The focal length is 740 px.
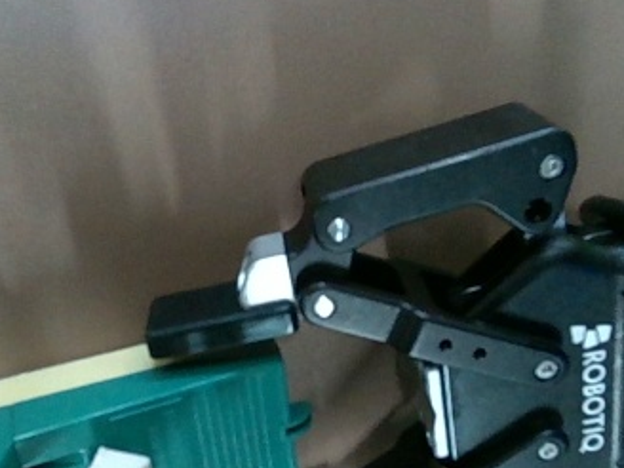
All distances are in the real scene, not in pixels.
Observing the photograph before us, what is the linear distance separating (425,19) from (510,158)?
5.7 cm

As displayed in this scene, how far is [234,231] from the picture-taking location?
0.196 meters

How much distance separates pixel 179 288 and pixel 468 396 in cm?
8.0

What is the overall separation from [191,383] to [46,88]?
3.01 inches

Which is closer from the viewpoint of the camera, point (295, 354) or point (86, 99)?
point (86, 99)

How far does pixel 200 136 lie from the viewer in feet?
0.612

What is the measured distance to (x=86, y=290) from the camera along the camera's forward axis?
18.5cm

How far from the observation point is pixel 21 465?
16.1cm

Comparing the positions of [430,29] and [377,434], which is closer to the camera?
[430,29]

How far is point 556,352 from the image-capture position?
177mm

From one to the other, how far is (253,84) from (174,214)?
0.038m

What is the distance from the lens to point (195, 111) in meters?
0.184

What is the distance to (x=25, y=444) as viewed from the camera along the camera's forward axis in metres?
0.160

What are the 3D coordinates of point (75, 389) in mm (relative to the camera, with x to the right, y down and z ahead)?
(-58, 38, 174)

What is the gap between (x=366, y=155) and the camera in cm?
17.3

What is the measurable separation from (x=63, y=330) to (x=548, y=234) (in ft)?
0.400

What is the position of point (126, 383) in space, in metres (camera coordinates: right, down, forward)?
(-0.046, 0.037, 0.176)

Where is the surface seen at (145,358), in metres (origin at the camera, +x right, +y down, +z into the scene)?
(-0.043, 0.032, 0.185)

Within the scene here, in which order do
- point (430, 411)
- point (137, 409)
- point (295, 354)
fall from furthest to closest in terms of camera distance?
point (295, 354)
point (430, 411)
point (137, 409)

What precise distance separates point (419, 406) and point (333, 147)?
0.074 m

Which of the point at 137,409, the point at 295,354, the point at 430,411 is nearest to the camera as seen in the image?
the point at 137,409

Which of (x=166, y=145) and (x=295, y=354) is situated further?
(x=295, y=354)

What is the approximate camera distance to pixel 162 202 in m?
0.187
